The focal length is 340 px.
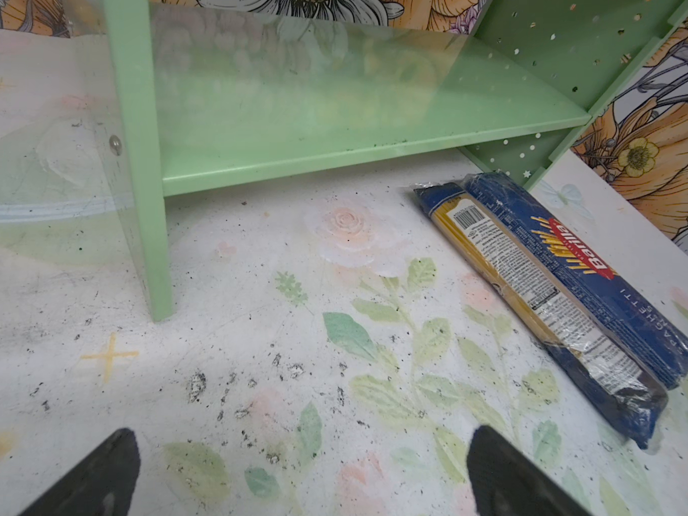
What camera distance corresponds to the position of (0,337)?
19.0 centimetres

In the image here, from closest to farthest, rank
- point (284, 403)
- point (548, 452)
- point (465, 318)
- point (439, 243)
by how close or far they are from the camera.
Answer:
point (284, 403) < point (548, 452) < point (465, 318) < point (439, 243)

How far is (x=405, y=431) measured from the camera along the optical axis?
0.828ft

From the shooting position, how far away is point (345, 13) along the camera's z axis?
1.789ft

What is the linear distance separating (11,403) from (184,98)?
192mm

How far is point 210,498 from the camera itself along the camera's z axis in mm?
186

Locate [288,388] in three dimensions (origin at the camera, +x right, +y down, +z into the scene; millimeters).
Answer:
(-41, 86, 239)

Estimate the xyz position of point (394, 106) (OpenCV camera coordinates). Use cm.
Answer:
(3.8, -11.2, 27.3)

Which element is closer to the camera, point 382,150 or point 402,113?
point 382,150

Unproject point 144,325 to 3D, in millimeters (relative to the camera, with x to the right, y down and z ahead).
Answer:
(-142, 45, 227)

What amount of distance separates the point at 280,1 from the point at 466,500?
597 millimetres

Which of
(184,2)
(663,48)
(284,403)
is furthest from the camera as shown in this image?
(663,48)

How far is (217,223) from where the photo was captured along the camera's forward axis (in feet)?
1.00

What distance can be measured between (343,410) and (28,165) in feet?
1.09

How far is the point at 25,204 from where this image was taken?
0.25 m

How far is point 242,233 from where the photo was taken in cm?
30.8

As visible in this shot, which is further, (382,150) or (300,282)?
(300,282)

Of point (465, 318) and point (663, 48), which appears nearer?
point (465, 318)

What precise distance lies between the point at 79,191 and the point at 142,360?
0.16 metres

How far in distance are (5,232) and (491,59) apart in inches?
21.26

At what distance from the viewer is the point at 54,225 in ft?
0.81

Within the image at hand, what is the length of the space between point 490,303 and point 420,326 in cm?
9.6

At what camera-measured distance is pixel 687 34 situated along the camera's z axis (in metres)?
0.63
